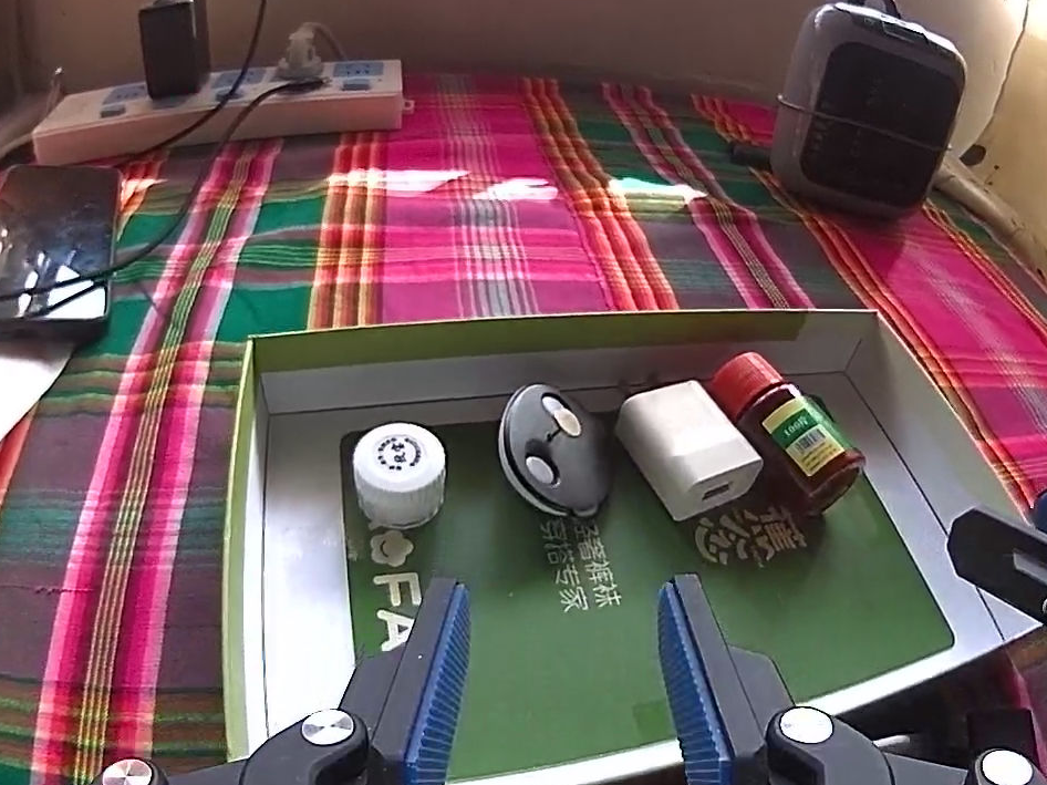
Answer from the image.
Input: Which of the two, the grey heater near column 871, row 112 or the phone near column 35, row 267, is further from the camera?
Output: The grey heater
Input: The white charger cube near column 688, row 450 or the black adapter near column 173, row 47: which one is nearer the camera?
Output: The white charger cube
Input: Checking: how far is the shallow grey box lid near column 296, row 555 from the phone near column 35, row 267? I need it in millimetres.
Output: Roughly 190 mm
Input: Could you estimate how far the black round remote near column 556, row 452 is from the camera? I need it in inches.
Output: Roughly 8.0 in
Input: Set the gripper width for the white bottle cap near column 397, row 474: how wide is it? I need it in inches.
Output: Roughly 1.0 in
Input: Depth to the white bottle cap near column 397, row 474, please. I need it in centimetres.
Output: Roughly 18.7 cm
